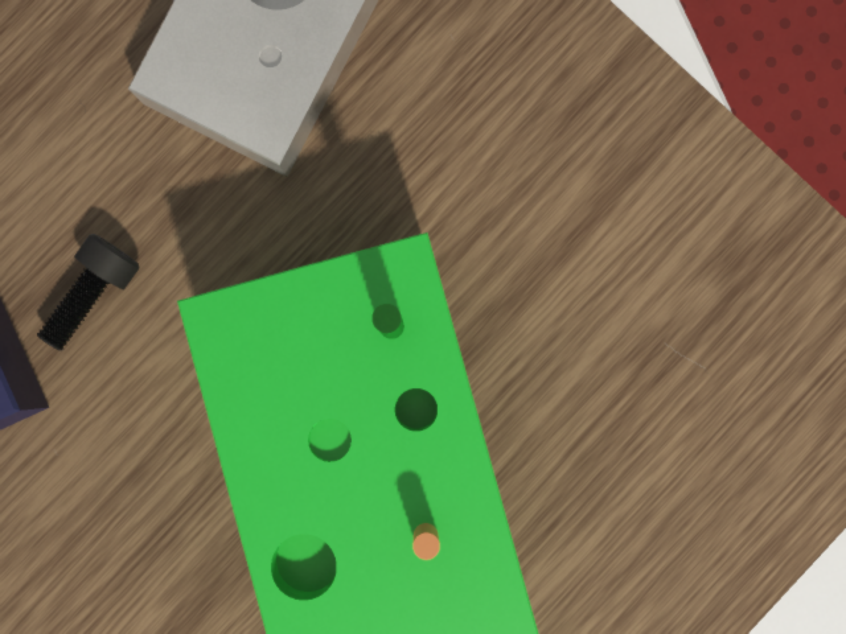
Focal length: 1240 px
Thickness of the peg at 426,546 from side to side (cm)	0.7
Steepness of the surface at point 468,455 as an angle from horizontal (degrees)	0
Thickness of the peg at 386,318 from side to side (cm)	0.7
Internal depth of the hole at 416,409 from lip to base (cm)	1.7
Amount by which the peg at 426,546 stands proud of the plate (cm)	2.1
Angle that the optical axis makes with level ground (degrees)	88
